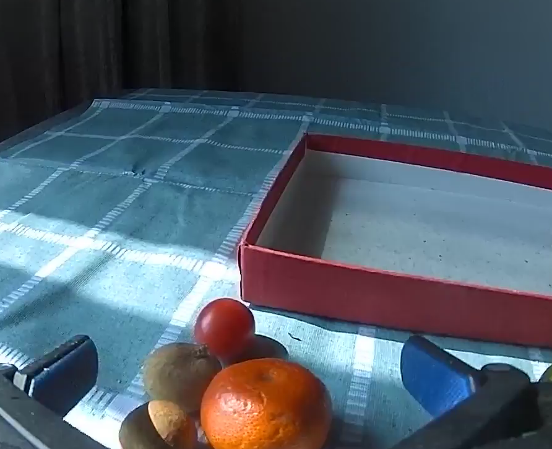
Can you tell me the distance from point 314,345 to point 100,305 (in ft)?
0.355

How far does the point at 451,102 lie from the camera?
1120 mm

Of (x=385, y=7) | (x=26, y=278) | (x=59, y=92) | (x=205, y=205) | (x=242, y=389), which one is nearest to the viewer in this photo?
(x=242, y=389)

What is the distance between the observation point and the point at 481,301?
19.3 cm

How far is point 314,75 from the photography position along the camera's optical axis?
4.127ft

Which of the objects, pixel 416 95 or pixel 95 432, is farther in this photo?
pixel 416 95

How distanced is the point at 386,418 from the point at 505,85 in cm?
110.5

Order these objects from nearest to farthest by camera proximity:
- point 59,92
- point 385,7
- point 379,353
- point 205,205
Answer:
1. point 379,353
2. point 205,205
3. point 59,92
4. point 385,7

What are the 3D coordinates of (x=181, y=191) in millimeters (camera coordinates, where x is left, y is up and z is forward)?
(72, 26, 345)

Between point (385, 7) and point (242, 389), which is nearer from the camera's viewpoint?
point (242, 389)

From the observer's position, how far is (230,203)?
332 mm

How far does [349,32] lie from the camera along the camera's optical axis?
1160 millimetres

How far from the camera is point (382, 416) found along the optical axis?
6.67 inches

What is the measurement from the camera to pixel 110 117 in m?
0.534

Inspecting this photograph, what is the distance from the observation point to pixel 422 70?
111.7 cm

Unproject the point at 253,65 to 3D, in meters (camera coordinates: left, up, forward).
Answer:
(0.064, 0.473, 1.323)

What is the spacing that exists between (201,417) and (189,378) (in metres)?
0.019

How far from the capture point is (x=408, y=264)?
0.868 ft

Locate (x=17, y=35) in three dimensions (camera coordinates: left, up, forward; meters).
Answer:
(0.496, 0.369, 0.738)

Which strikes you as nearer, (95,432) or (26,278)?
(95,432)

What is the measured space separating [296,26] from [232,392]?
1238 millimetres

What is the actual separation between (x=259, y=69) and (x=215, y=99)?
29.59 inches

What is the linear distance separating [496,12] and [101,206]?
3.511 feet
